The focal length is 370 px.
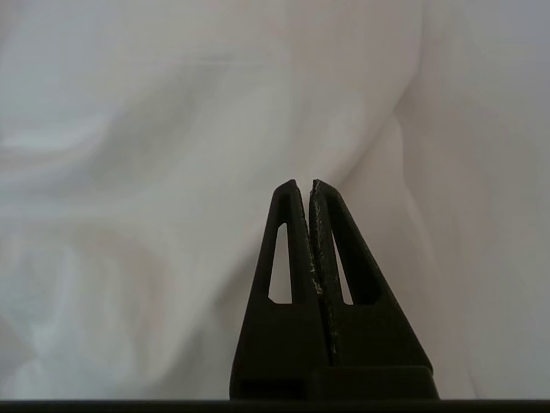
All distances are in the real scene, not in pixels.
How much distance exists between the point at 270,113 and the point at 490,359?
0.173 m

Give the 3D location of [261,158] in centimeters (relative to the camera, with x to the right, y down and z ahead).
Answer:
(-0.6, -2.2, 17.2)

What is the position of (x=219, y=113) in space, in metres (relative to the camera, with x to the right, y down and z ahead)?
(-0.026, -0.043, 0.172)

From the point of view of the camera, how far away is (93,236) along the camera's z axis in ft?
0.597

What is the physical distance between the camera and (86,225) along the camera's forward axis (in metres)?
0.183

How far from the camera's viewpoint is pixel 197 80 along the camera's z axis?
17.2cm

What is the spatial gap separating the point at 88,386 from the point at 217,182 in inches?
4.45

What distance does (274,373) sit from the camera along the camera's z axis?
0.069 metres

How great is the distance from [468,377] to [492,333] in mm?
29

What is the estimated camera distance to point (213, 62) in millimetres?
173

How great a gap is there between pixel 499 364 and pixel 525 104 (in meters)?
0.148

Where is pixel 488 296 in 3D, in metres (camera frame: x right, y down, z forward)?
(0.119, 0.050, 0.202)

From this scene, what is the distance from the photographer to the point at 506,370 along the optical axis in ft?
0.638

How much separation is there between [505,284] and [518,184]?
58 millimetres

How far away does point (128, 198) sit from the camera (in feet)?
0.596

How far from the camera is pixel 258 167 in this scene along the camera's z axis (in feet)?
0.565

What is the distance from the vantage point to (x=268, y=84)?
6.84 inches

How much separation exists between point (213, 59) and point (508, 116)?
0.558 feet
